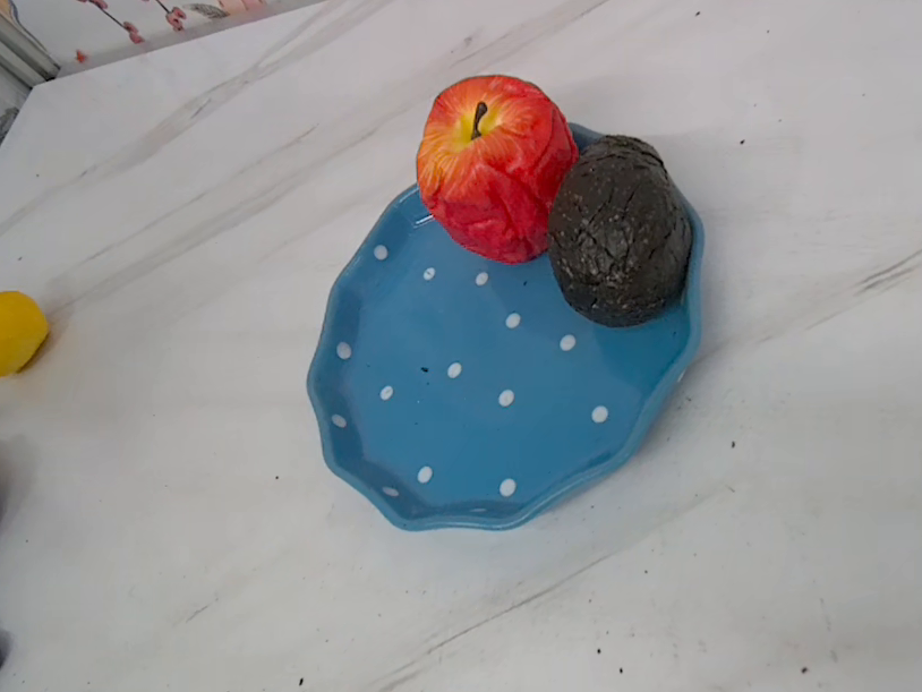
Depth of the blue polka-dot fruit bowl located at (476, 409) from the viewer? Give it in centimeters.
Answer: 34.4 centimeters from the camera.
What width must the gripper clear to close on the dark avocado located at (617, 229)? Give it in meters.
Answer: Somewhere near 0.058 meters.
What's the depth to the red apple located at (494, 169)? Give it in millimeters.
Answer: About 317 millimeters from the camera.
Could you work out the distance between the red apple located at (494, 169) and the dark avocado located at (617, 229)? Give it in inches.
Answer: I'd say 2.6 inches.
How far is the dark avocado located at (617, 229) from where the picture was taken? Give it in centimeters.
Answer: Approximately 28.7 centimeters.
